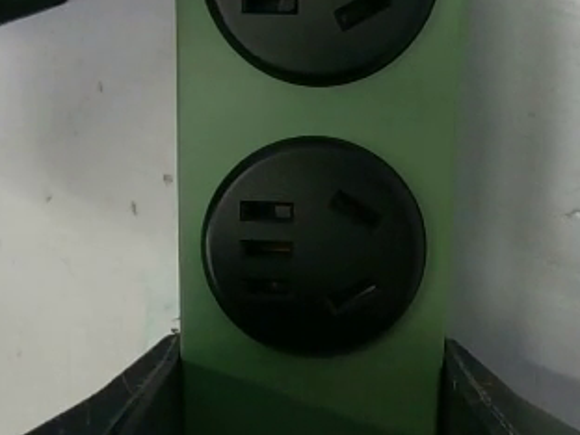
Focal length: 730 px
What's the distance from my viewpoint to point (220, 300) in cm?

12.0 cm.

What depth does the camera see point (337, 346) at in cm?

11.8 cm.

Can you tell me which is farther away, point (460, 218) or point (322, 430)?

Point (460, 218).

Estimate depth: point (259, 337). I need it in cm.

11.9 cm.

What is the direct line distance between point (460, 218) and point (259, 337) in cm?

4.9 cm.

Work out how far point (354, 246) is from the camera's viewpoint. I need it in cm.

11.6 cm.

